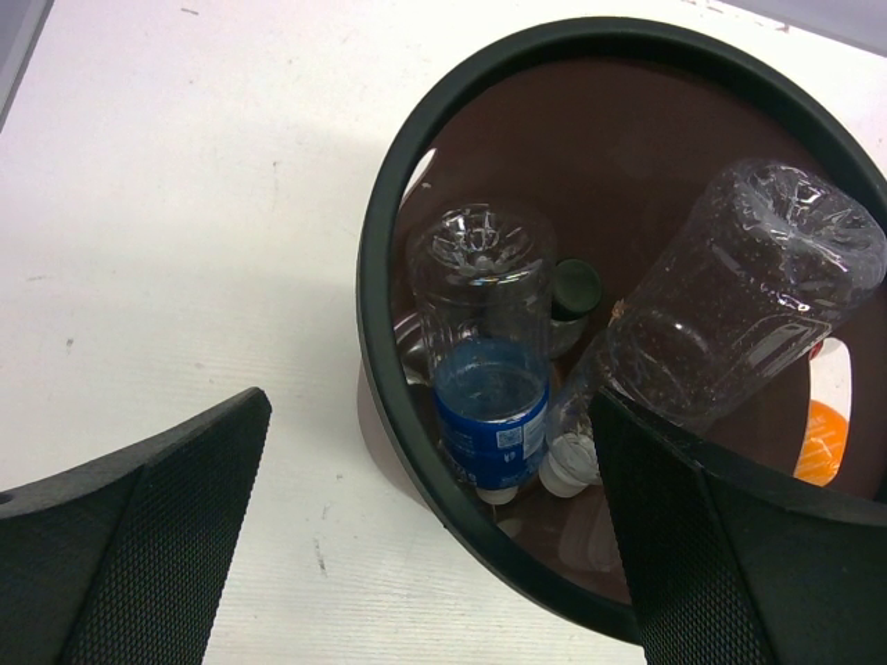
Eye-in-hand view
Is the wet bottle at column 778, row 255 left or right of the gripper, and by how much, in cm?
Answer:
11.3 cm right.
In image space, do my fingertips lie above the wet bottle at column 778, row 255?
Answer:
No.
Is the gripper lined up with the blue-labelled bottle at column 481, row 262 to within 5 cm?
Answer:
Yes.
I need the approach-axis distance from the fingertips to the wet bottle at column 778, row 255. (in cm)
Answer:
~5.2 cm.
